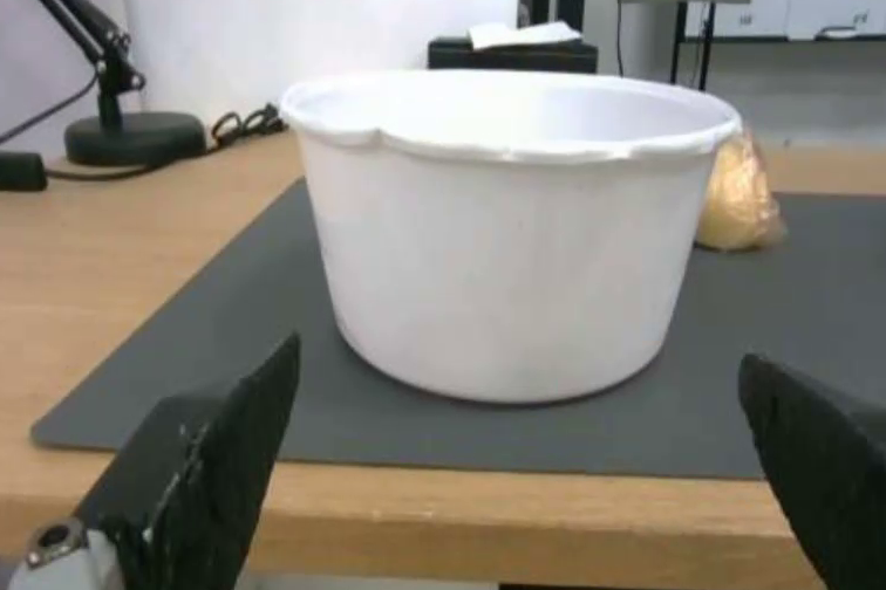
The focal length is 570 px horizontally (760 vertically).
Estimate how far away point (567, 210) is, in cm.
23.0
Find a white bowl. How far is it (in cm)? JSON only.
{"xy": [510, 234], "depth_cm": 23.2}
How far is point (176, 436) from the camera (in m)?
0.09
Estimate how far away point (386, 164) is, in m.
0.23
